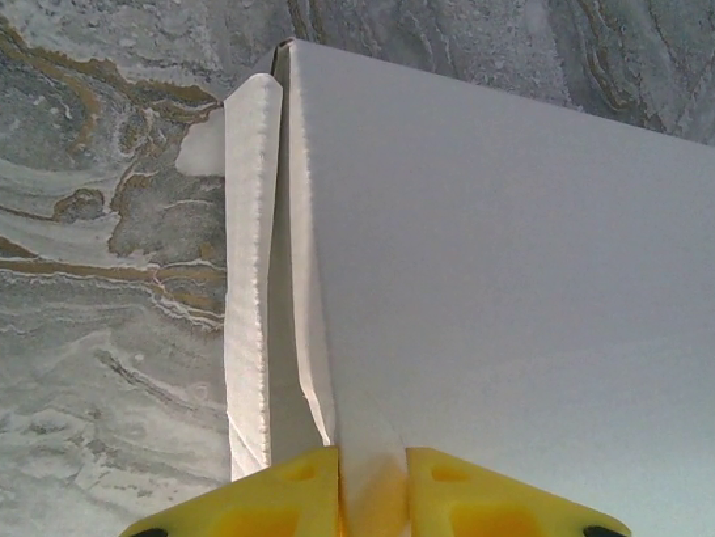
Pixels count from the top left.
Question: Looking at this photo, what's the depth of the spot at pixel (444, 11)?
Answer: 160 mm.

Question: In terms of distance from the camera, does the spot at pixel (317, 214) exceed the spot at pixel (658, 267)?
Answer: no

Question: If I'm looking through this camera, how far away is the spot at pixel (193, 435)?
Answer: The spot at pixel (193, 435) sits about 124 mm away.

